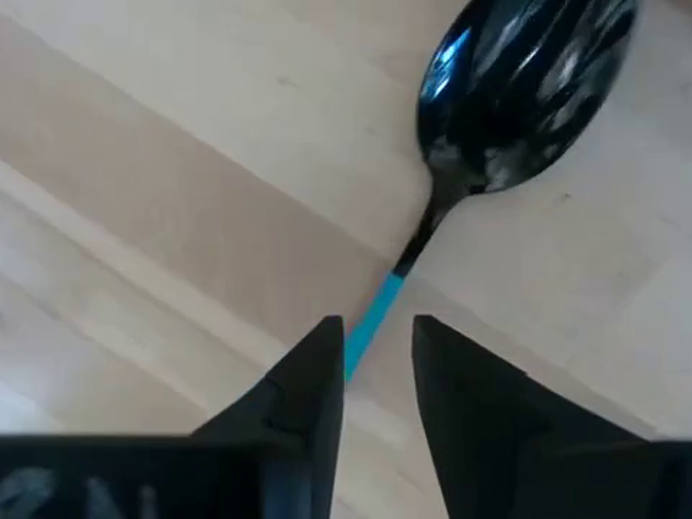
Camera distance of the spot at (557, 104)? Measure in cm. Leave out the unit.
11.5
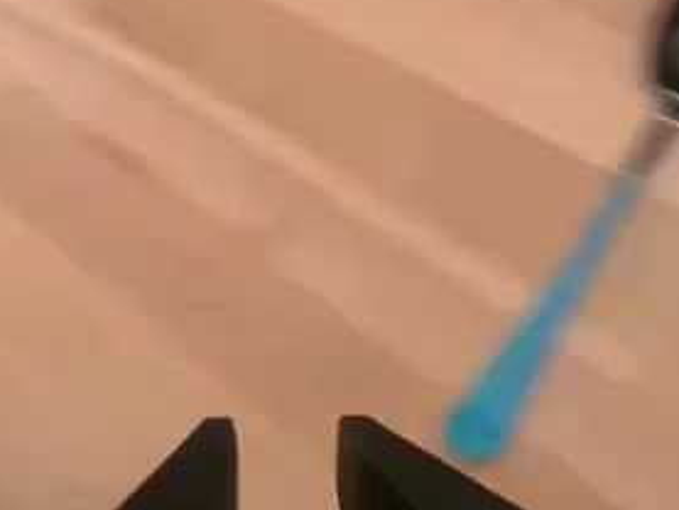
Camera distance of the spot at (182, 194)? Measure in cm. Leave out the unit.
33.8
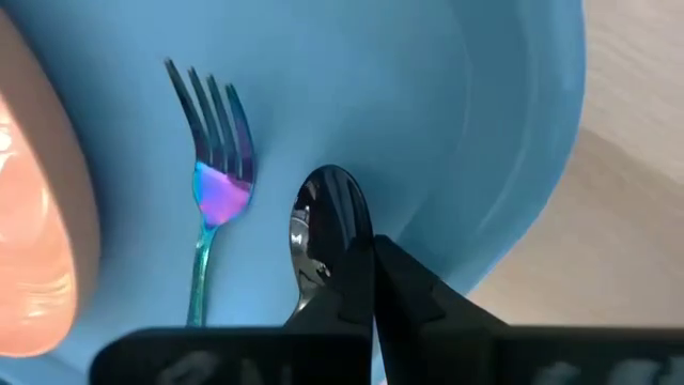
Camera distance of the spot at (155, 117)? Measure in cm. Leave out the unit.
12.7
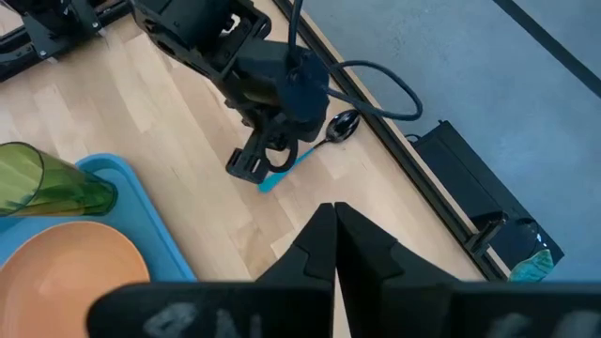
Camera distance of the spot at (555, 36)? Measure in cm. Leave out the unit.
142.0
